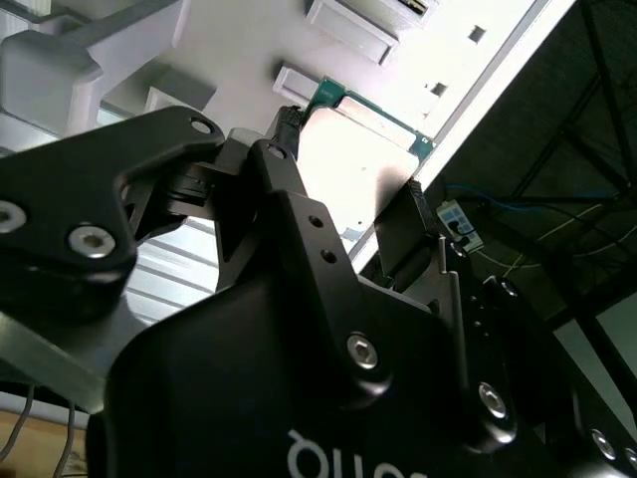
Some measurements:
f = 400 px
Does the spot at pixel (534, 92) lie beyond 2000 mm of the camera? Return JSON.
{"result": false}
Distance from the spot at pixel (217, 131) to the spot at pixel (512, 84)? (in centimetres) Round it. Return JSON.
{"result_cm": 115}
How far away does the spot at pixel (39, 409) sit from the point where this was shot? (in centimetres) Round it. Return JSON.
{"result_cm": 92}
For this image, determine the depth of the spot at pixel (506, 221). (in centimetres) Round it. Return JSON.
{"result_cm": 132}
